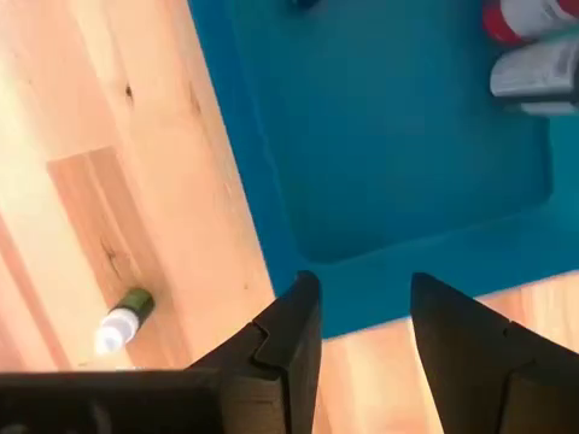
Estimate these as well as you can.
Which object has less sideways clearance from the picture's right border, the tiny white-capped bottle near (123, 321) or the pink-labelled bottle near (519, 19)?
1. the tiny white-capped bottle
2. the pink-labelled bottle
2
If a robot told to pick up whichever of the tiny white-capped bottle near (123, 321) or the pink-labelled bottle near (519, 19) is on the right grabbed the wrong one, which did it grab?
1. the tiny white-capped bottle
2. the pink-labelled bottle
1
